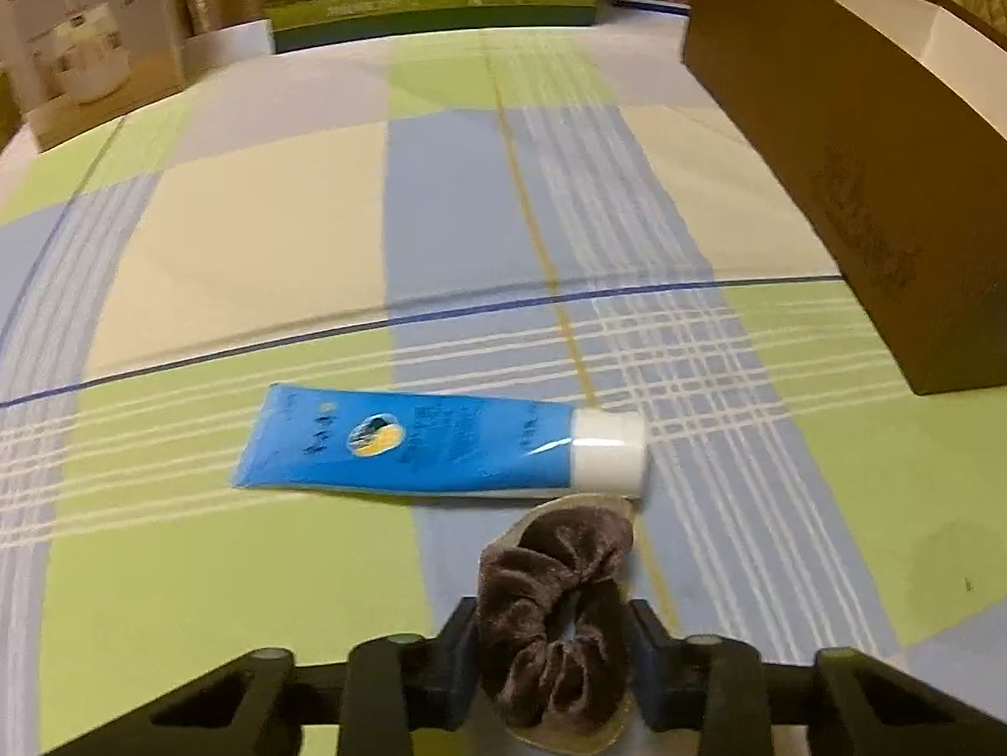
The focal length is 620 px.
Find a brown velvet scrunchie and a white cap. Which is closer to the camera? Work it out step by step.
Brown velvet scrunchie: pixel (570, 552), depth ~ 14.3 cm
White cap: pixel (607, 441), depth ~ 18.4 cm
Comparison: 14.3 < 18.4
Answer: brown velvet scrunchie
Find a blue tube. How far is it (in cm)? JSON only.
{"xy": [350, 441], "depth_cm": 20.2}
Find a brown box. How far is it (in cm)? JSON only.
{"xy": [997, 227], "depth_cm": 17.4}
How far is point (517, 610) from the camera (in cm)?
13.5
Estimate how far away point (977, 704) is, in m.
0.170
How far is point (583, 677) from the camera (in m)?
0.130
